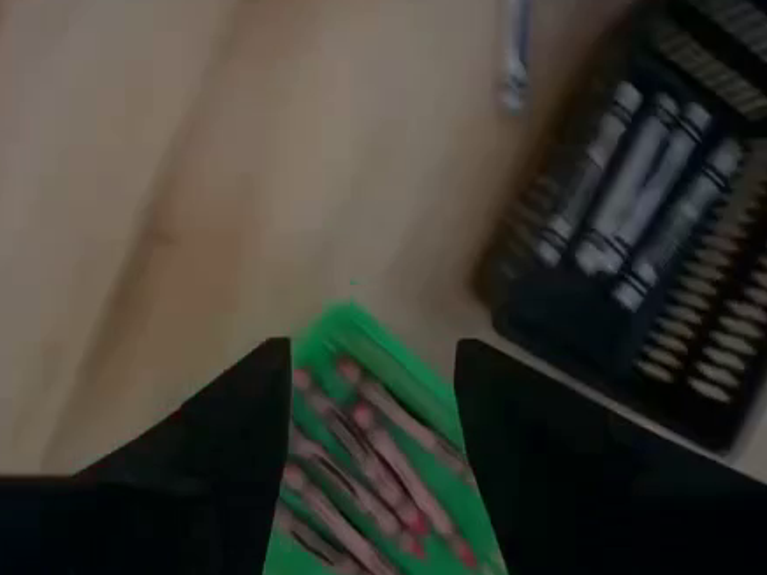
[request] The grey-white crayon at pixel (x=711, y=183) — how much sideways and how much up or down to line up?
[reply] Right 160 millimeters, then up 5 millimeters.
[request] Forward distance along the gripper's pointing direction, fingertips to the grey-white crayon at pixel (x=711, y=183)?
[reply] Approximately 152 millimeters.
